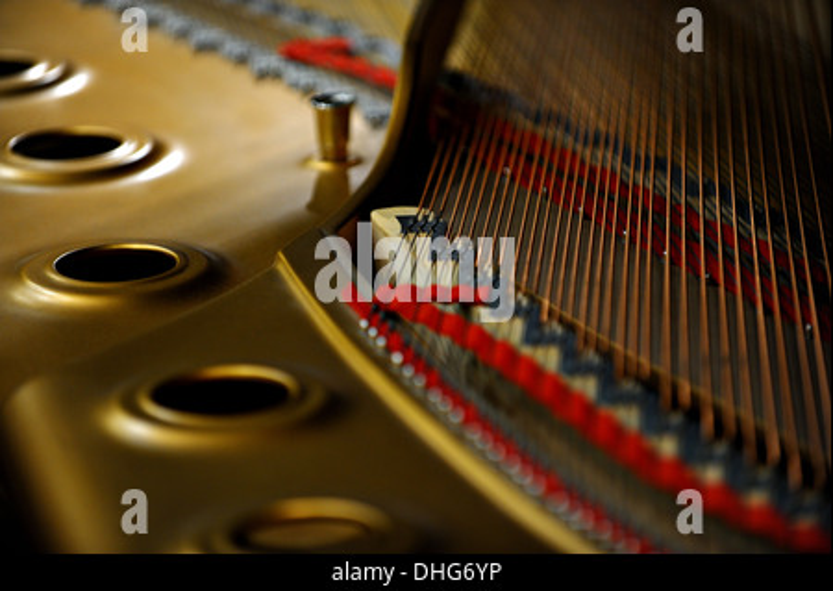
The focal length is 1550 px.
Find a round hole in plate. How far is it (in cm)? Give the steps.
Position in the image: (319, 528)
Edge pixels: (234, 528), (411, 536)
Span in the image = sqrt((411 - 234)^2 + (536 - 528)^2) = 177 px
True span: about 6.1 cm
Depth = focal length * true span / span in the image = 1550 * 6.1 / 177 = 53.4 cm
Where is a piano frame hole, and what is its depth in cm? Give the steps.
Position in the image: (230, 399)
Edge pixels: (128, 401), (326, 397)
Span in the image = sqrt((326 - 128)^2 + (401 - 397)^2) = 198 px
True span: about 7.7 cm
Depth = focal length * true span / span in the image = 1550 * 7.7 / 198 = 60.3 cm
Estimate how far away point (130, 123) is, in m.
0.88
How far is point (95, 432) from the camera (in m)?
0.57
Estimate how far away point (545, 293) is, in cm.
63.8
